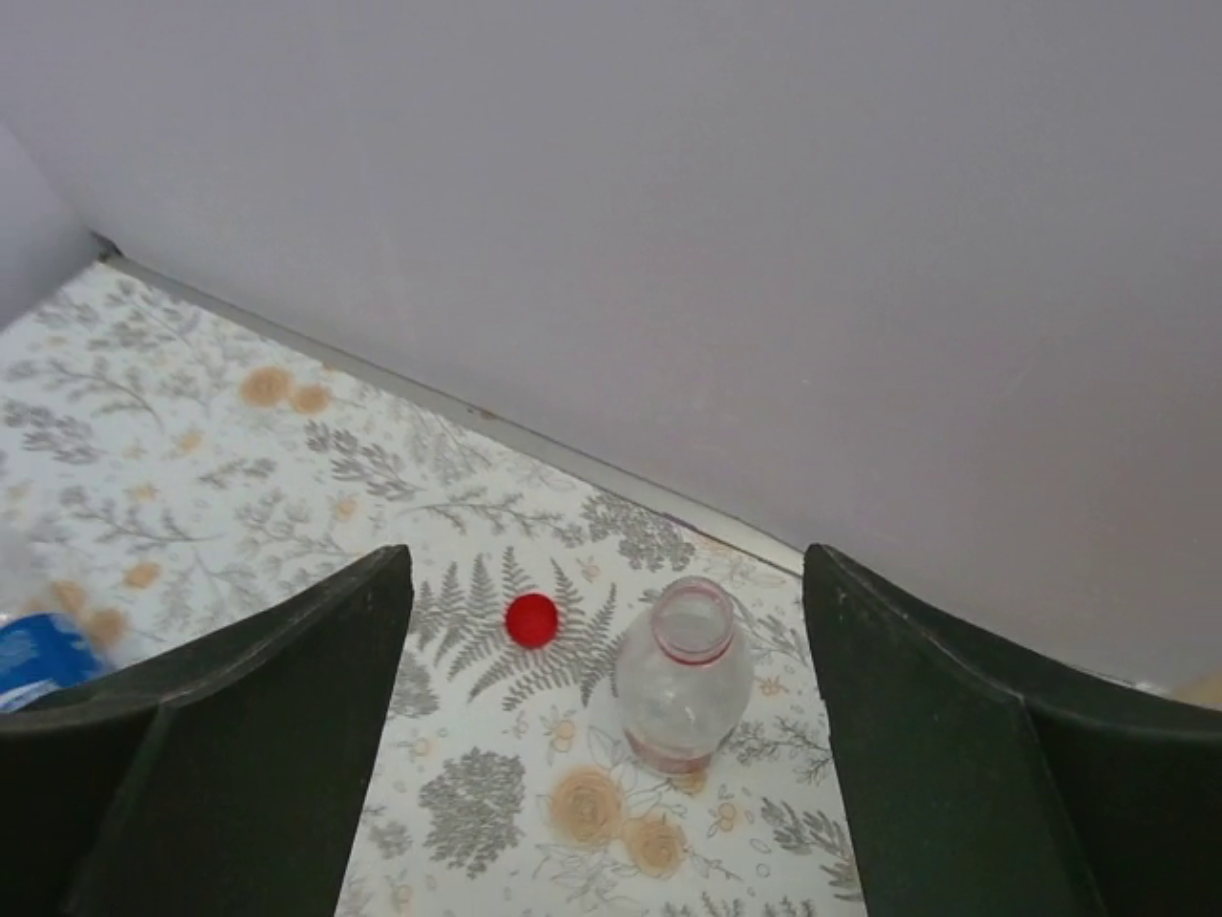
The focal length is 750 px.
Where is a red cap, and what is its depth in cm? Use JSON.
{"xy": [531, 619], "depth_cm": 44.9}
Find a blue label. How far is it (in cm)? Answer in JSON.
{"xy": [48, 658], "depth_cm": 39.3}
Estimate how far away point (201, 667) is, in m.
0.085
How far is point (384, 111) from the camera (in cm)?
39.6
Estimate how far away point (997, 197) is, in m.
0.277
